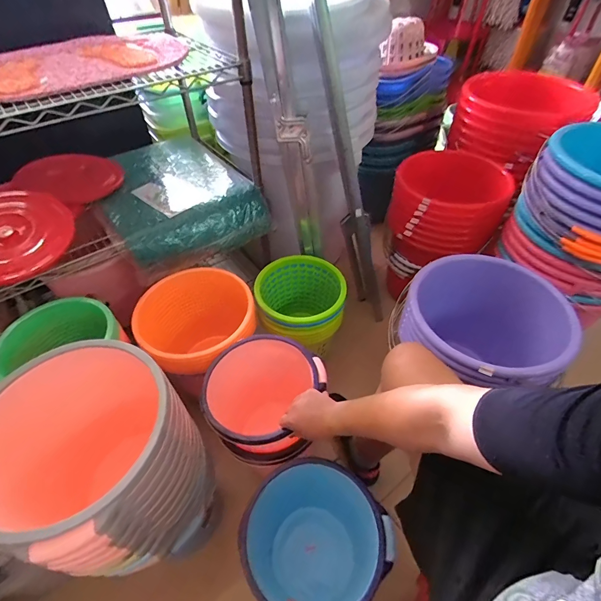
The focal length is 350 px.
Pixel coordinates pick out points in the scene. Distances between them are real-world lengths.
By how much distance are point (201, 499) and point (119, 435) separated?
0.662ft

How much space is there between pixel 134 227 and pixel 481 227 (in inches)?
38.41

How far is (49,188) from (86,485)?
0.88 metres

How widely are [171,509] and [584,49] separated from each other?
260.6 cm

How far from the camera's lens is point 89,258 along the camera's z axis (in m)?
0.86

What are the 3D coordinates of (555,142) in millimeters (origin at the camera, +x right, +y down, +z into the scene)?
(601, -373, 820)

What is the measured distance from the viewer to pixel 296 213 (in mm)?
1004

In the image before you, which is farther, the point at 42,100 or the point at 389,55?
the point at 389,55

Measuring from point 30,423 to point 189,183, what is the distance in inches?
29.92

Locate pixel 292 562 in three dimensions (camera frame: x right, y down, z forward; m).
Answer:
(-0.018, 0.601, 0.797)

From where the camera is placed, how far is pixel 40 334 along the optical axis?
2.415 feet

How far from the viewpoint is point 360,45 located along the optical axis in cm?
97.9

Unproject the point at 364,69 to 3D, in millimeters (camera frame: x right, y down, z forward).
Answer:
(189, -681, 1025)

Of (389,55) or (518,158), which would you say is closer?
(518,158)

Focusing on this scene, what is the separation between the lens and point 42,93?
0.68 metres

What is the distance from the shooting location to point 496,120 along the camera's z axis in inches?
40.28

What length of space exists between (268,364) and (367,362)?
0.57m

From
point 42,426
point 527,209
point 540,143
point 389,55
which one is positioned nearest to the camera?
point 42,426

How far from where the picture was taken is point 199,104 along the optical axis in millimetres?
1288

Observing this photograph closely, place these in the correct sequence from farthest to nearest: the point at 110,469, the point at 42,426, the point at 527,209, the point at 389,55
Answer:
the point at 389,55, the point at 527,209, the point at 110,469, the point at 42,426

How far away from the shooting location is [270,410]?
2.954ft

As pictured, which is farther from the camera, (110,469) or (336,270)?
(336,270)

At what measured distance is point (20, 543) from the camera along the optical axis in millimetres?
361
